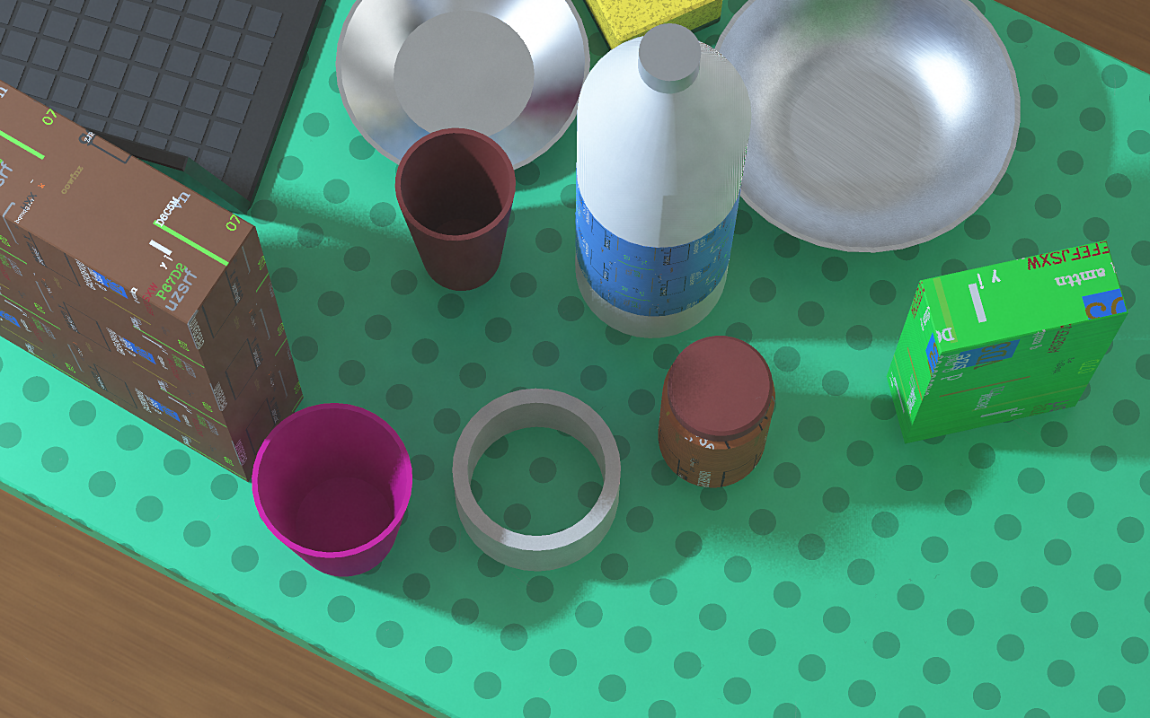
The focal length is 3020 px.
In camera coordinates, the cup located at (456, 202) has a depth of 1.73 m.
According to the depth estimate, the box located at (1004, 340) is 1.56 m from the camera.
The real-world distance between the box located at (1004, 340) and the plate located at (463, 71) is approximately 0.40 m.
